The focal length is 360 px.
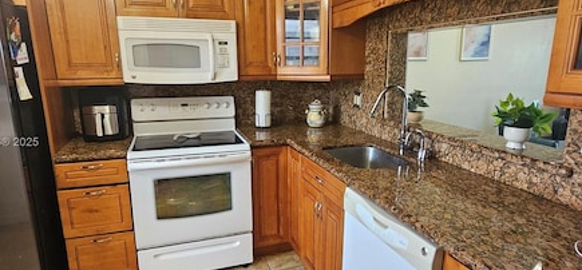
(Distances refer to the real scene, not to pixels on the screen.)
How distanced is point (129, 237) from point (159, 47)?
3.99ft

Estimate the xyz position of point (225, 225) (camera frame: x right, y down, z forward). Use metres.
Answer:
(-0.43, 0.60, 2.35)

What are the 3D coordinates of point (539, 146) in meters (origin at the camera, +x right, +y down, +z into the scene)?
(1.09, 0.05, 1.55)

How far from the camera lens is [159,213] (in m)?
2.20

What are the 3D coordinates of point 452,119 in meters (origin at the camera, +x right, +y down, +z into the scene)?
(0.96, -0.09, 2.11)

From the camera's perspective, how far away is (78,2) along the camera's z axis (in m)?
2.18

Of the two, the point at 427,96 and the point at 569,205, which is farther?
the point at 427,96

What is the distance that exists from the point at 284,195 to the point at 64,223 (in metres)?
1.33

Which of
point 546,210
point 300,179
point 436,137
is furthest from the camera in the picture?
point 300,179

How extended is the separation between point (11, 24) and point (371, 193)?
6.16 feet

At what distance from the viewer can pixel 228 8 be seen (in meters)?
2.46

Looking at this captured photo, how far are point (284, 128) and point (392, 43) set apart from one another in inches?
39.8

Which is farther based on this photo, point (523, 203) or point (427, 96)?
point (427, 96)

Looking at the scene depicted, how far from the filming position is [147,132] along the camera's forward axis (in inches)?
103

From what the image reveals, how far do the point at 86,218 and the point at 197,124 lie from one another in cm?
99

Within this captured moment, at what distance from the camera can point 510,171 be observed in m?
1.50

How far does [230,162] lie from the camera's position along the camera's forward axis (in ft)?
7.39

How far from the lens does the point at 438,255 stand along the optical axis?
106cm

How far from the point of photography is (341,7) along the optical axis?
2263mm

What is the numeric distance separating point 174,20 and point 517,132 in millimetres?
2031

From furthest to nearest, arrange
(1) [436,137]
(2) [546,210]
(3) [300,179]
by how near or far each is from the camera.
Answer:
1. (3) [300,179]
2. (1) [436,137]
3. (2) [546,210]

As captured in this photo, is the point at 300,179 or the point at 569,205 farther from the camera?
the point at 300,179

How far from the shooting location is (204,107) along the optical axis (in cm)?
274
